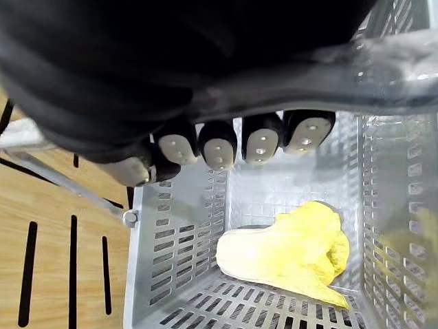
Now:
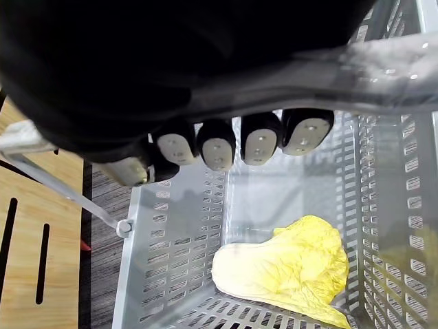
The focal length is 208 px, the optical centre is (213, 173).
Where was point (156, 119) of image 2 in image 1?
on the gripper
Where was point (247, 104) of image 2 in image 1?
on the gripper
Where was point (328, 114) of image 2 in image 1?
on the gripper
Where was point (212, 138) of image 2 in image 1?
on the gripper
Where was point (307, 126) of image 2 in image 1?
on the gripper
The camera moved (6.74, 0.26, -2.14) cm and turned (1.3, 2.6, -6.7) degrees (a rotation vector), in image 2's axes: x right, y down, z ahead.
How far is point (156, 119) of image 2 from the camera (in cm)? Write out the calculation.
Match in image 1: it moves with the camera, so can't triangulate
Estimated depth ≈ 6.4 cm
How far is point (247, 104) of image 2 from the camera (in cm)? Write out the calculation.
Match in image 1: it moves with the camera, so can't triangulate
Estimated depth ≈ 6.4 cm
